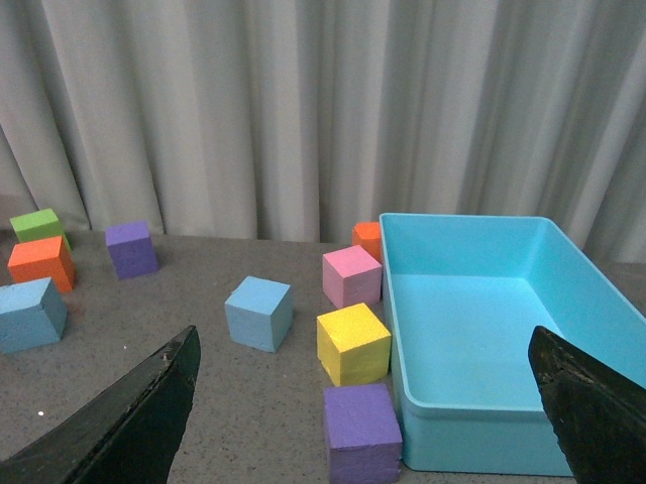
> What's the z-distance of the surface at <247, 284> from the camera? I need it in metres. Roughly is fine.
0.49 m
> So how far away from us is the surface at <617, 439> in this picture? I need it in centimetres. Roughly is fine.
7 cm
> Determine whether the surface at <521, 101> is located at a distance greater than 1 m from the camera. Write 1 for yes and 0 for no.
0
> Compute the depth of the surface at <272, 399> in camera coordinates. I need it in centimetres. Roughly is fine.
42 cm
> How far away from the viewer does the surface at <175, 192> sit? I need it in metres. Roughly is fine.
0.70 m
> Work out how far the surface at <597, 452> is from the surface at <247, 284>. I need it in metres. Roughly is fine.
0.44 m
